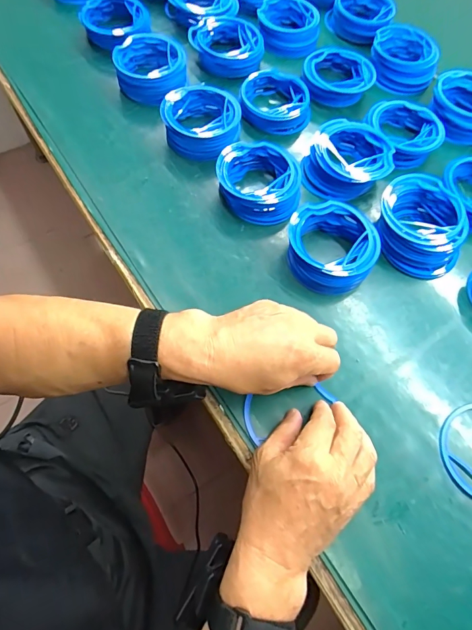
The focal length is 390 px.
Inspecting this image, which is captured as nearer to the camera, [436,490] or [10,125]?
[436,490]

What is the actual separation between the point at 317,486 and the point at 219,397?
12.7 cm

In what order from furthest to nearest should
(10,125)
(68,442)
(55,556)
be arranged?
(10,125) → (68,442) → (55,556)

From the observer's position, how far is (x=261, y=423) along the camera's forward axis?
378 millimetres

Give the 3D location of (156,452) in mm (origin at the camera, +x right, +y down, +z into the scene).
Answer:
(-222, 387, 1082)

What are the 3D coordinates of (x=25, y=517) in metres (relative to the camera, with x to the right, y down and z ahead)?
(-0.162, 0.156, 0.298)

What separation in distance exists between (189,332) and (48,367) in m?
0.116

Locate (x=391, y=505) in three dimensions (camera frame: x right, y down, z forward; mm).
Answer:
(141, 173, 350)

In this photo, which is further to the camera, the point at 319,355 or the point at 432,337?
the point at 432,337

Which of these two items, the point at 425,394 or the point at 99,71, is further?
the point at 99,71

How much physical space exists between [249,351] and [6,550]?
210mm

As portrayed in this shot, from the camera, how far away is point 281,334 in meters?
0.325

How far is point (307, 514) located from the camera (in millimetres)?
293

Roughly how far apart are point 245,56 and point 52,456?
0.615 m

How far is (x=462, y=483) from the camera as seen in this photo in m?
0.360

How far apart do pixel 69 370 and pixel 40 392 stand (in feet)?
0.131

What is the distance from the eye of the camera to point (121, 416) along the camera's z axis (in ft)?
1.894

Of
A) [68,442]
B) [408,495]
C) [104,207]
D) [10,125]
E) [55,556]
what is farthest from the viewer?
[10,125]

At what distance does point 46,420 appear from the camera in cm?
54.9

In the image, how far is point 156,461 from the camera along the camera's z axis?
1078 mm

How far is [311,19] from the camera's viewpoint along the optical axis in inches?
24.09

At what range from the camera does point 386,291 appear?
446mm
